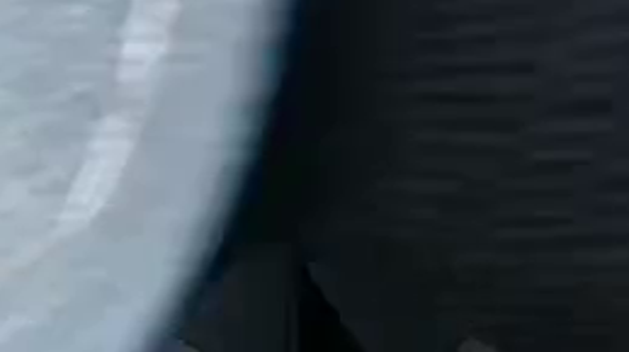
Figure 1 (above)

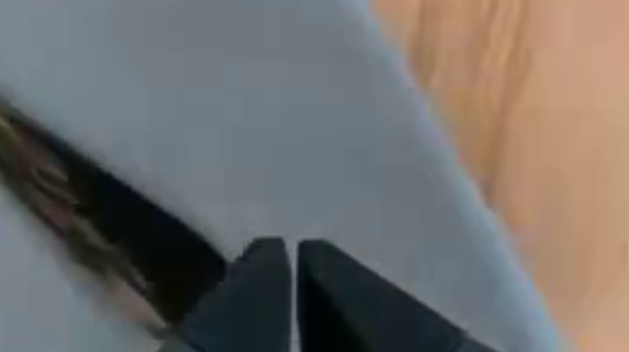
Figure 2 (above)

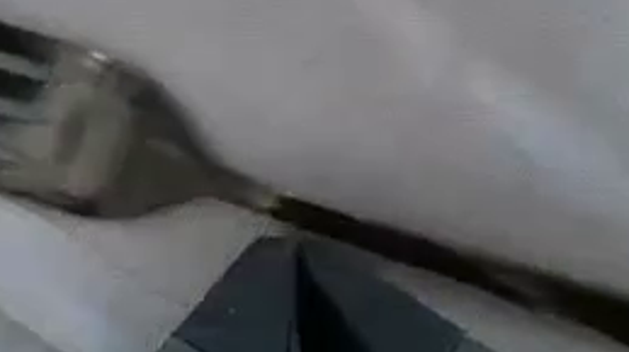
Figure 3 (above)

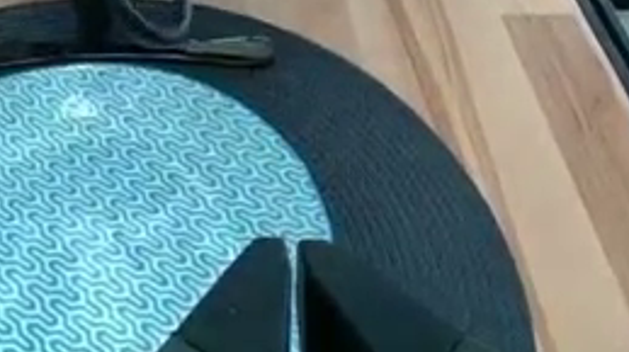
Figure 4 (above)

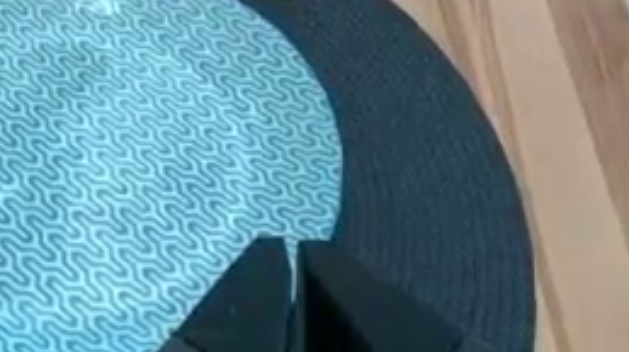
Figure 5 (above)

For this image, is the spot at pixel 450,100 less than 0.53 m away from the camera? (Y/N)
Y.
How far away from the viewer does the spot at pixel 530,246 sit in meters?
0.349 m.
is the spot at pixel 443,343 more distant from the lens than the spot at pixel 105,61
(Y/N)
N.
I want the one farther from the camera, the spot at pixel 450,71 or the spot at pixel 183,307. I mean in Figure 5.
The spot at pixel 450,71.
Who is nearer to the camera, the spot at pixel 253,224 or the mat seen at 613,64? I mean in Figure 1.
The mat seen at 613,64.
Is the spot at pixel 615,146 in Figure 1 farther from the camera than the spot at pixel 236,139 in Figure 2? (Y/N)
N.
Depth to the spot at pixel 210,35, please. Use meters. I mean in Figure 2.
0.115 m.
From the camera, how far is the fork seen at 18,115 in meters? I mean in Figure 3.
0.118 m.
